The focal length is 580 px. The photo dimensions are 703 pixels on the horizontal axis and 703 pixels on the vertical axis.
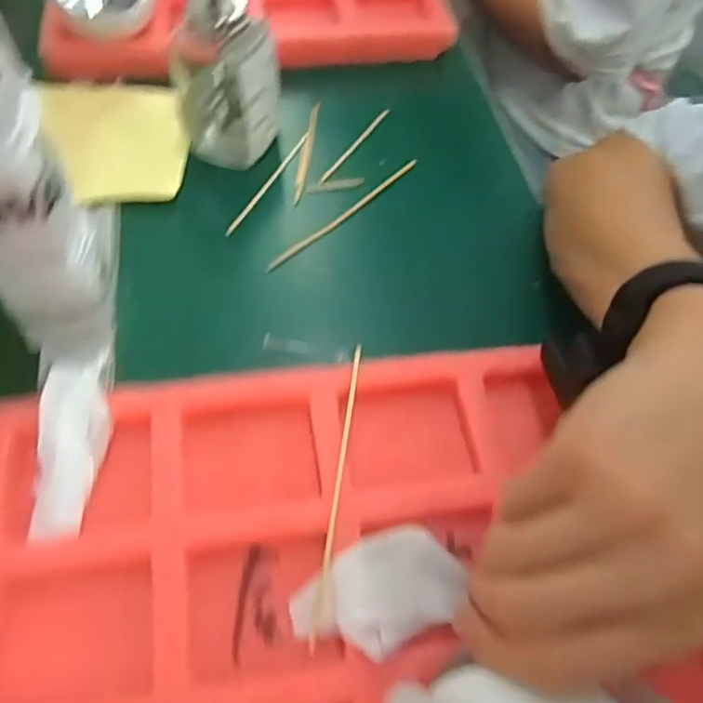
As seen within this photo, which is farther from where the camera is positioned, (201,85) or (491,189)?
(491,189)

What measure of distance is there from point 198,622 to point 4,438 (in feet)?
0.41

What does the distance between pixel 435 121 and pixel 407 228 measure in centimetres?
9.6

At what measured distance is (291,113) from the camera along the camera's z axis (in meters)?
0.48

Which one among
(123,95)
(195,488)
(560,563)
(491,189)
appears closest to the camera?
(560,563)

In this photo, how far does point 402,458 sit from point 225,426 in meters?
0.09

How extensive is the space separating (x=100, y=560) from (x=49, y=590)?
0.02m

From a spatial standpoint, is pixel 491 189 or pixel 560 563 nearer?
pixel 560 563

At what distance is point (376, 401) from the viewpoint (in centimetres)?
30.5

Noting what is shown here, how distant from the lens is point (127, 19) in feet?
1.46

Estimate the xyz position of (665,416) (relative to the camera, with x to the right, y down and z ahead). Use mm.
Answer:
(103, 21, 192)

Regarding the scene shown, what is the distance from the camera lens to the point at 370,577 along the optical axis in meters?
0.26

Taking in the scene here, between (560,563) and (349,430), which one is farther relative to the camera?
(349,430)

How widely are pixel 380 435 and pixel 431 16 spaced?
15.57 inches

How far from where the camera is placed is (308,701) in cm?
23.7

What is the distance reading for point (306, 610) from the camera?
25.7 cm

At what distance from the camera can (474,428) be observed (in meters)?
0.30

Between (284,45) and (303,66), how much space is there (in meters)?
0.02

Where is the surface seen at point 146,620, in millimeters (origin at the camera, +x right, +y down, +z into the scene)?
(-88, 115, 251)

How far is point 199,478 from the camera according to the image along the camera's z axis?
0.909ft

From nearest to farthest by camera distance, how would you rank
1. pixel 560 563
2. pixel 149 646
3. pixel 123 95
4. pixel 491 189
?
pixel 560 563 → pixel 149 646 → pixel 123 95 → pixel 491 189

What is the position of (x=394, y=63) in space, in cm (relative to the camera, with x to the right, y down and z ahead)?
(3.8, -25.2, 51.1)

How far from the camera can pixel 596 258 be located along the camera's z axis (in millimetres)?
308
